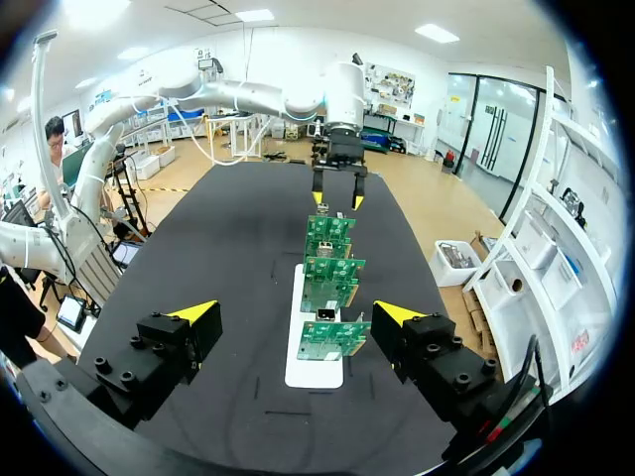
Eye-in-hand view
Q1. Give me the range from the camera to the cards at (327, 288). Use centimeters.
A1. 25.6 centimeters

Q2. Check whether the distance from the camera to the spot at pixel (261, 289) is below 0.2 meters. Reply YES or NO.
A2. NO

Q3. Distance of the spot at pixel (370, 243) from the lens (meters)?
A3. 0.468 meters

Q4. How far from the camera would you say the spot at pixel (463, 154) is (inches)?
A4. 121.9 inches

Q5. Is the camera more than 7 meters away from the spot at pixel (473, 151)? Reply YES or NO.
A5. NO

